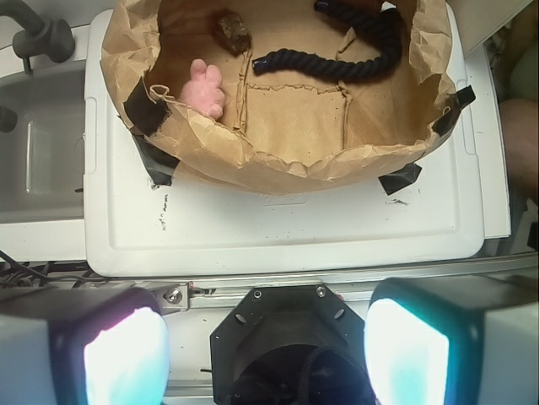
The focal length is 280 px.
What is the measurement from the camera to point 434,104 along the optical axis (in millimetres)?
190

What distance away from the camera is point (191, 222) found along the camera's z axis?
0.933ft

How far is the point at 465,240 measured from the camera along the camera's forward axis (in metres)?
0.275

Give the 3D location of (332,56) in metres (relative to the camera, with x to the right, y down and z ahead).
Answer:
(0.081, -0.158, 0.289)

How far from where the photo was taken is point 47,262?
29.3 cm

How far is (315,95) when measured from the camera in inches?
11.40

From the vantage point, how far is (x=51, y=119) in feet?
1.006

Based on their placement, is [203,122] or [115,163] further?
[115,163]

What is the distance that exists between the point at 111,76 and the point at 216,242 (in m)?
0.170

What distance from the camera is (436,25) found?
18.5 cm

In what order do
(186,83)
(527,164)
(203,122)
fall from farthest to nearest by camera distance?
(527,164) → (186,83) → (203,122)

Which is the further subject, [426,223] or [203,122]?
[426,223]

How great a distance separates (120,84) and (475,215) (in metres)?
0.345

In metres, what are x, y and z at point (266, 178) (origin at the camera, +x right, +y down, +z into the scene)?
(0.006, -0.017, 0.166)

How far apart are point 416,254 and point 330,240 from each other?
0.290 feet

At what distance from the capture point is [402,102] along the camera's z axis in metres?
0.278

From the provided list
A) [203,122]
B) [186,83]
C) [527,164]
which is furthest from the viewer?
[527,164]

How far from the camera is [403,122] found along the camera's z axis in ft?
0.906

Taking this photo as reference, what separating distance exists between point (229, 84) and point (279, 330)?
0.785 ft

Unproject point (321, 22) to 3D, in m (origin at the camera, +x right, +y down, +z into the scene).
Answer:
(0.069, -0.198, 0.288)

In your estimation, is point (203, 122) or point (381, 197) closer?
point (203, 122)

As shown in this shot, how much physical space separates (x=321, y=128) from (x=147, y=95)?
0.184 meters

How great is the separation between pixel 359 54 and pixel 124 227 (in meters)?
0.307
